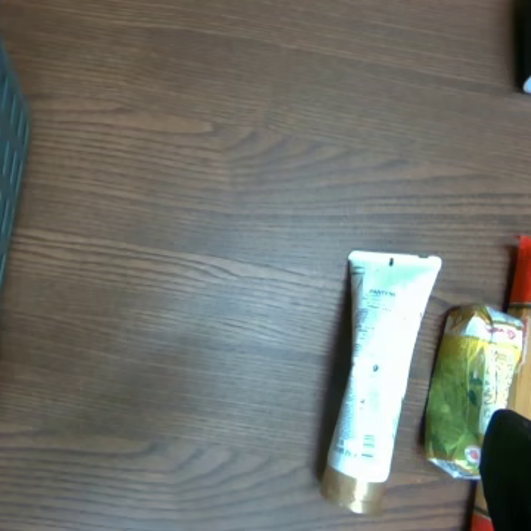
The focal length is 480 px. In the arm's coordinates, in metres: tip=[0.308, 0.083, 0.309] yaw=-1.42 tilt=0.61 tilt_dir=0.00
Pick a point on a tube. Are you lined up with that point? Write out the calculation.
Tube: pixel (390, 278)
Spot straight below the gripper: (181, 360)
Gap right in the image ≈ 0.170 m
Gap up in the image ≈ 0.069 m
Image right, in the arm's axes = (cos(yaw), sin(yaw)) = (cos(-1.42), sin(-1.42)) = (0.150, -0.989)
Image up, in the arm's axes = (-sin(yaw), cos(yaw)) = (0.989, 0.150)
Move = gap right × image right + gap up × image up = 0.170 × (0.150, -0.989) + 0.069 × (0.989, 0.150) = (0.094, -0.158) m
Goal = tip + move = (0.308, 0.083) + (0.094, -0.158) = (0.402, -0.075) m
Length of the move = √(0.094² + (-0.158)²) = 0.184 m
Lined up (within 0.02 m)? 0.184 ≥ 0.02, so no
